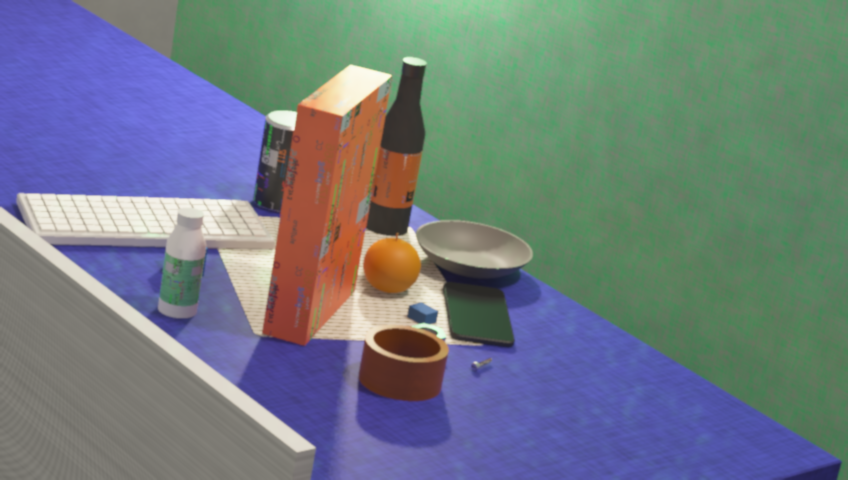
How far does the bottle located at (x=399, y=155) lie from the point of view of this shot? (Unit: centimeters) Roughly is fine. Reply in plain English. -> Somewhere near 267 centimeters.
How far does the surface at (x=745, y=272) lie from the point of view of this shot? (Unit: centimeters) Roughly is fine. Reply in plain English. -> Somewhere near 271 centimeters.
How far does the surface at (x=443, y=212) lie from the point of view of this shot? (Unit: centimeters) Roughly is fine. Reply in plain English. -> Somewhere near 316 centimeters.
